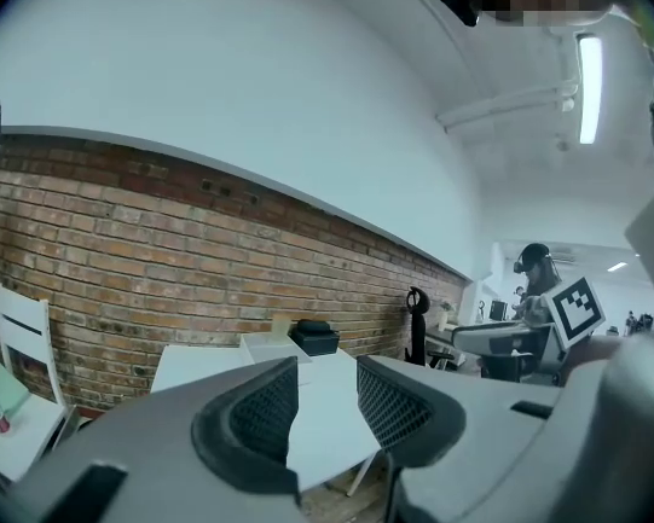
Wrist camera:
1. Which is closest to the camera between point (294, 344) and point (357, 349)?
Point (294, 344).
2. What's the depth of point (305, 137) in this frame?
About 64.6 cm.
3. Find the distance between point (216, 256) and the camera.
About 62.8 cm.
